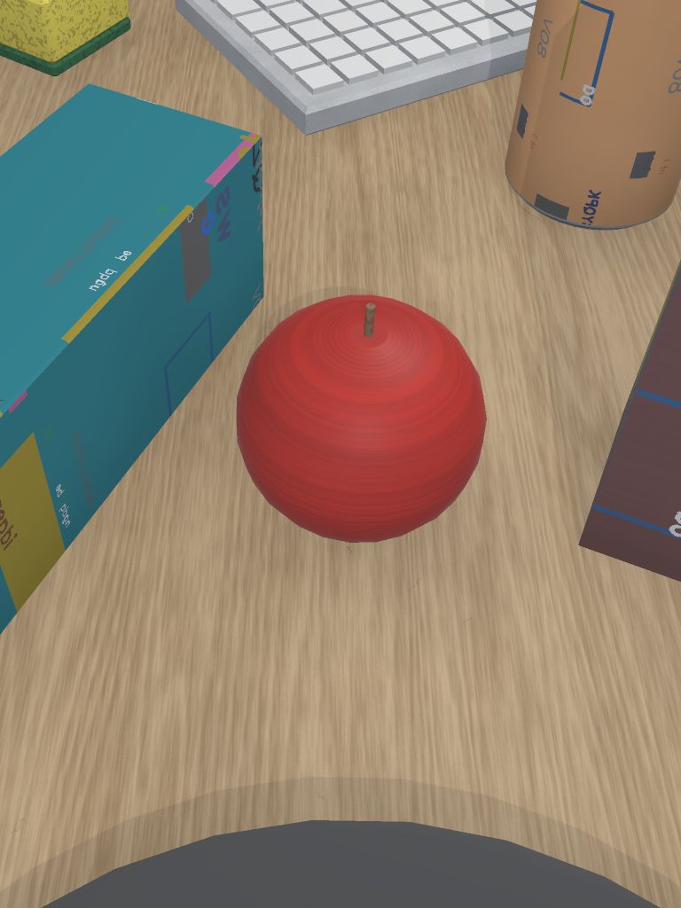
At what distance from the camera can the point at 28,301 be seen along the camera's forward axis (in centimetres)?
28.2

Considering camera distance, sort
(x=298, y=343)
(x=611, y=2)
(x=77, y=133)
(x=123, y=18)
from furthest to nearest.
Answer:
1. (x=123, y=18)
2. (x=611, y=2)
3. (x=77, y=133)
4. (x=298, y=343)

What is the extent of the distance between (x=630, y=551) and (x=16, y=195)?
21.6 cm

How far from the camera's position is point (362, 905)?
9.37 inches

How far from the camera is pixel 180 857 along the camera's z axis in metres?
0.24

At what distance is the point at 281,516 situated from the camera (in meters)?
0.33

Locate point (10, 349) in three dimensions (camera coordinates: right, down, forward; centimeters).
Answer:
(-8.6, -2.7, 26.9)

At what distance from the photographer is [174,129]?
1.110 feet

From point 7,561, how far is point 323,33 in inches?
12.69

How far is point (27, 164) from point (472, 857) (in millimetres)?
239

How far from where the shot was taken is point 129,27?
20.38 inches

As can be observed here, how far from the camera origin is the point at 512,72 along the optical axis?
0.51 m

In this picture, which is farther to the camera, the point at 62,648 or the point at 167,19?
the point at 167,19

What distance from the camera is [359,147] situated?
0.46m

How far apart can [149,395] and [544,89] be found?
197 mm

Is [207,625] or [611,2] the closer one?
[207,625]

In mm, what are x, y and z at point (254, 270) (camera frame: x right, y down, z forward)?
(-31, -67, 375)

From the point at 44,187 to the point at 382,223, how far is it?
6.13 inches

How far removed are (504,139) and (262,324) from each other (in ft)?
0.55

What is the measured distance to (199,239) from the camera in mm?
324

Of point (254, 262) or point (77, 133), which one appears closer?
point (77, 133)

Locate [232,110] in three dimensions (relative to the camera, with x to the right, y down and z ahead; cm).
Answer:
(-5.0, -15.9, 47.6)

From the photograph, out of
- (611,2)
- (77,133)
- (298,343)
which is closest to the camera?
(298,343)
